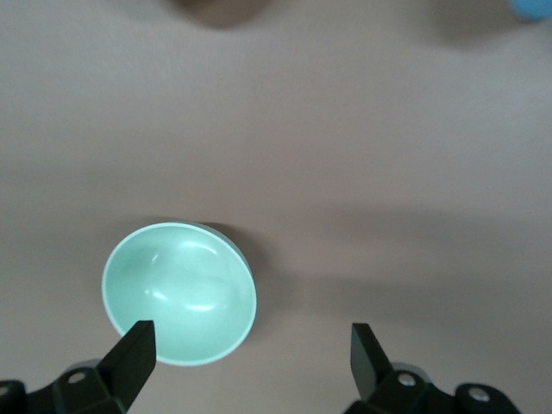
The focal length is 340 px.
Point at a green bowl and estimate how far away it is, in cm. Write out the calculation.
Position in the image: (178, 275)
Endpoints: (178, 222), (178, 365)
Span in the image = 365 − 222 = 143 px
Real span ≈ 12.9 cm
Distance from the camera = focal length × real span / span in the image = 340 × 12.9 / 143 = 30.7 cm
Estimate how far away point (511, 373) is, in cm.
34.6
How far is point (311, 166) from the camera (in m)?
0.309
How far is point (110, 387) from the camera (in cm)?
11.2
